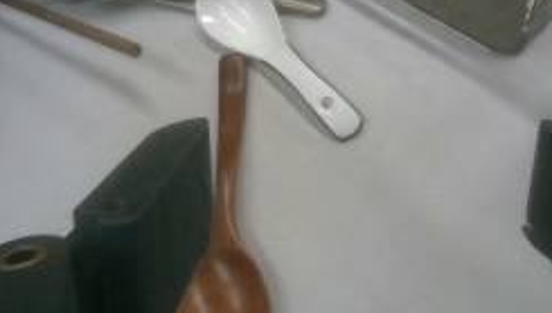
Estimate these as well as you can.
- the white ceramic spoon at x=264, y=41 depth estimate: 28 cm
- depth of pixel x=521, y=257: 20 cm
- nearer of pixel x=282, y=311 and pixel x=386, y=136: pixel x=282, y=311
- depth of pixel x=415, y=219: 22 cm
